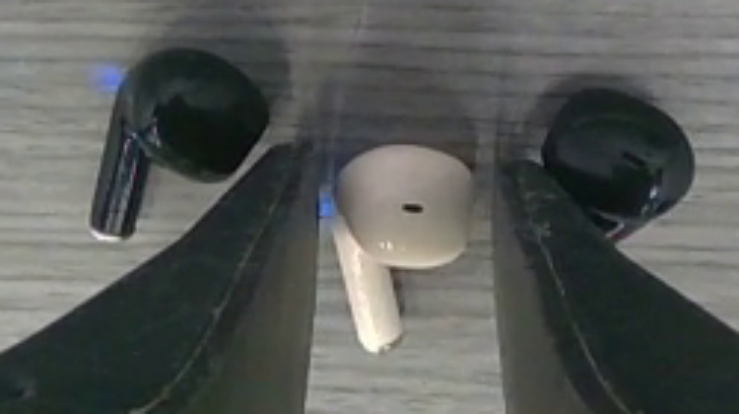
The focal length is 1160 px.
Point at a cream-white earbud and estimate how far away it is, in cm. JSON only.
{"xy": [400, 190], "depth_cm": 14.6}
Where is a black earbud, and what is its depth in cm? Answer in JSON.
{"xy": [190, 116], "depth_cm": 13.8}
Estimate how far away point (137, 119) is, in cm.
13.8
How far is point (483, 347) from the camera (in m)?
0.159
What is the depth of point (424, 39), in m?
0.144
